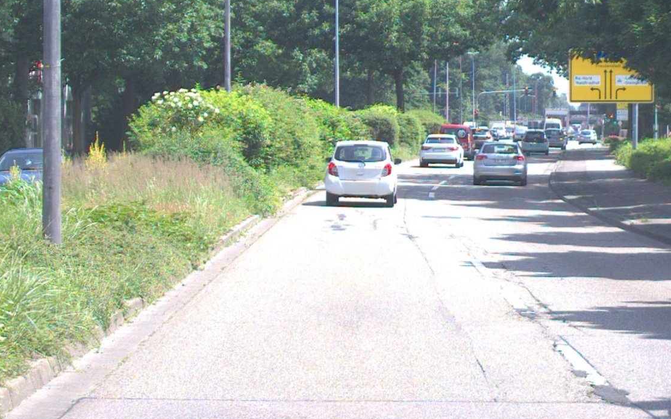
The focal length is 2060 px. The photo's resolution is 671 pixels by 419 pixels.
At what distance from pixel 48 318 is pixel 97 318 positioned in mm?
1921

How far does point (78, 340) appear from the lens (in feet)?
46.2

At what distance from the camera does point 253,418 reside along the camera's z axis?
1171 centimetres

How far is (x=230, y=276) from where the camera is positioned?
23839 millimetres

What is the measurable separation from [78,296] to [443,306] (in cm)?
566

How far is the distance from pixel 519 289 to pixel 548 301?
6.27 feet

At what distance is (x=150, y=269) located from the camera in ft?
66.6

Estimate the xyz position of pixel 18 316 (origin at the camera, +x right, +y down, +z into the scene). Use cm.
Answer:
(-172, 58, 1124)

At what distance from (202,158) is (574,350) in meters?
24.0

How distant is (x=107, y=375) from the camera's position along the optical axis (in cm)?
1383

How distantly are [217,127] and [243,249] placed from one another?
14717mm

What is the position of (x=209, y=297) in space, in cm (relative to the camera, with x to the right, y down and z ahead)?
(-126, 88, 2070)

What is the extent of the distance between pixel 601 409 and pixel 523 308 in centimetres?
779

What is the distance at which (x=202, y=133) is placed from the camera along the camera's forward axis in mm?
40226

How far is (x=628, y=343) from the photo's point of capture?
1682cm

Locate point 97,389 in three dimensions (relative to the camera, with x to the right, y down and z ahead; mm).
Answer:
(-1489, 1121, 13021)

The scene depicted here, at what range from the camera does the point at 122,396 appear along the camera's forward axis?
12.8 m

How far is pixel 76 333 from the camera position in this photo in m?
14.5
